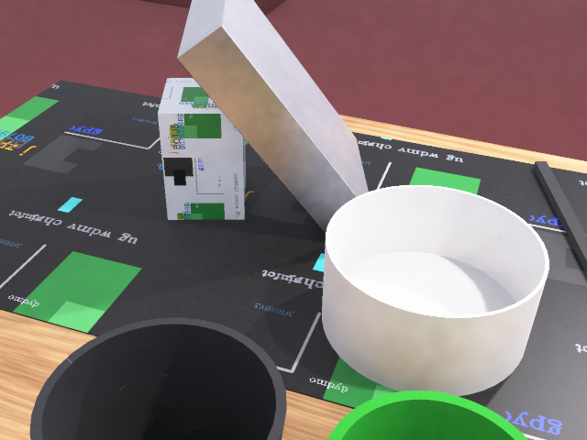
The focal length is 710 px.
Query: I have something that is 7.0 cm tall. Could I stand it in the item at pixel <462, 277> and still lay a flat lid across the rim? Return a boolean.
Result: false
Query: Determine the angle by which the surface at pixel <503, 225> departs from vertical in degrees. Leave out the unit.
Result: 0
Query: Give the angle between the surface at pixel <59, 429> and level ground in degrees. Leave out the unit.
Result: 84
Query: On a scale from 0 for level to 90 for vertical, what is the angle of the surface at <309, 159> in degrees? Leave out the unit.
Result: 90
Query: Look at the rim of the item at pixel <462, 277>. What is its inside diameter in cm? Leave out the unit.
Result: 10.8
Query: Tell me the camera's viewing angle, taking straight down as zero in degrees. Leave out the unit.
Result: 55
